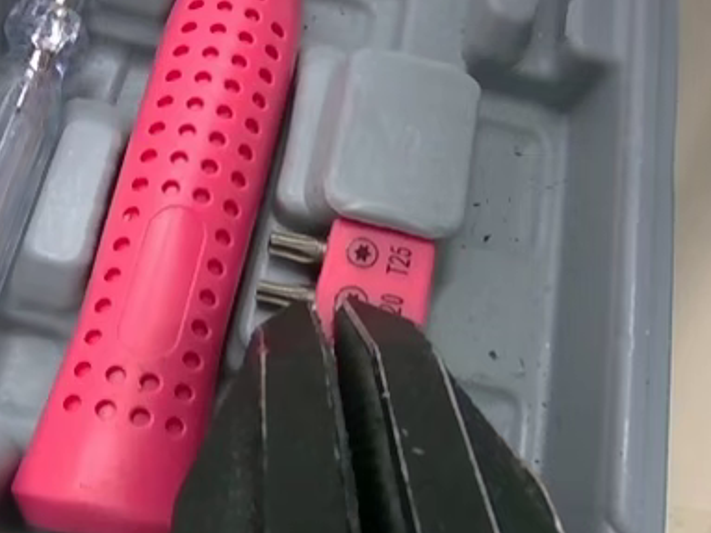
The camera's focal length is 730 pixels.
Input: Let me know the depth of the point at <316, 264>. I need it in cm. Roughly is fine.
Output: The depth is 11 cm.
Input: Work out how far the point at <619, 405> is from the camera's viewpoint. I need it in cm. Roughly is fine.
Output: Roughly 11 cm.
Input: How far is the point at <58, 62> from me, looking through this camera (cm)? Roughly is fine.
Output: Roughly 11 cm.
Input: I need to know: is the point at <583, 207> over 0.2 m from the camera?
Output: no
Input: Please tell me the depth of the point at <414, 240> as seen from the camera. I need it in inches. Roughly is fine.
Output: Looks like 4 in.
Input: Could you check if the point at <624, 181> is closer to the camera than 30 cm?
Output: yes
